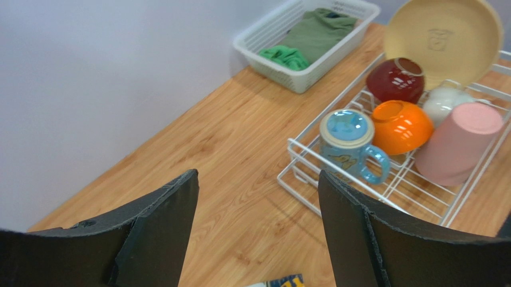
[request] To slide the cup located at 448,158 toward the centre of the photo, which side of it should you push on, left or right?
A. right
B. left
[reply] A. right
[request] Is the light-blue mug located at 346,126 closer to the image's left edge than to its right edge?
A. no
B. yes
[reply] A. no
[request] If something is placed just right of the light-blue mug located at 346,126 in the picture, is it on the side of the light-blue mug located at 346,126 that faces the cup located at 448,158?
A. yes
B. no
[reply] A. yes
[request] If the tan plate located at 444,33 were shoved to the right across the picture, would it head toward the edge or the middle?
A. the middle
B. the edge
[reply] B. the edge
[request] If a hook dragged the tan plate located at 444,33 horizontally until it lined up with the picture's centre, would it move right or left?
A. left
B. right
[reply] A. left
